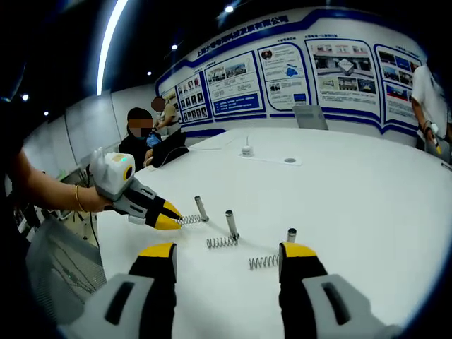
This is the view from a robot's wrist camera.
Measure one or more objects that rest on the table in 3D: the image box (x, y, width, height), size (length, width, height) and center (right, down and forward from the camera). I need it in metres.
metal cylindrical pin: [225, 210, 14, 29]; [0.013, 0.006, 0.056]; [0.011, 0.092, 0.224] m

